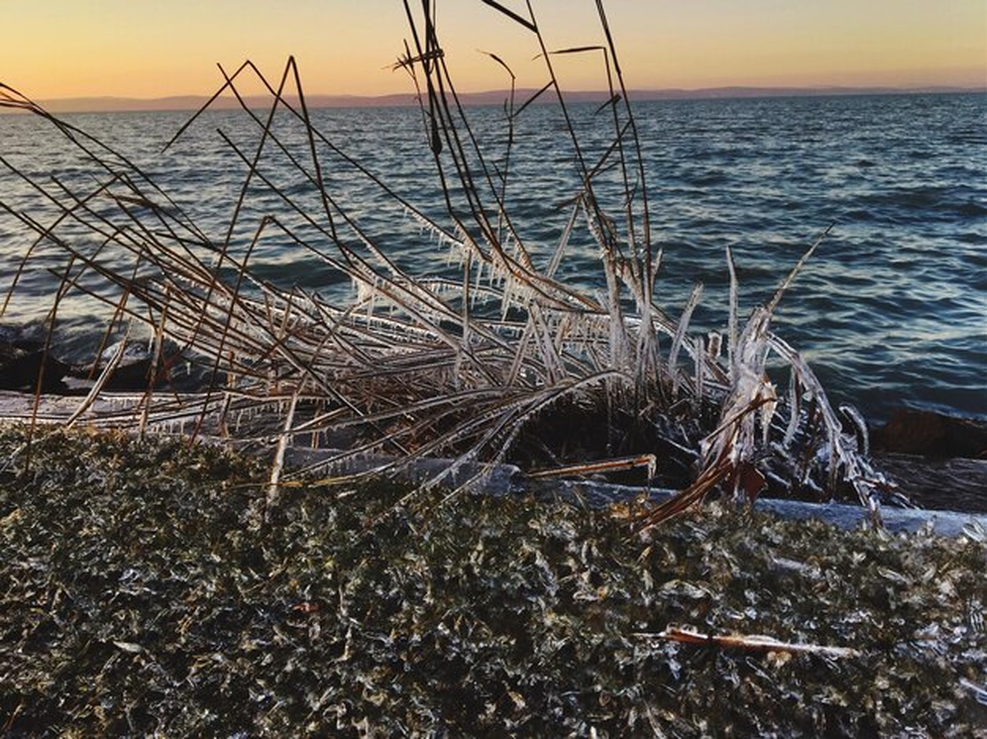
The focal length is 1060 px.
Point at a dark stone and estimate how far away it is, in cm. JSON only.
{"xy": [142, 371], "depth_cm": 345.9}
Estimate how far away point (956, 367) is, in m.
4.12
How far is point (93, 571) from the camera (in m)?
1.77
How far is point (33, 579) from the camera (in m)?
1.78
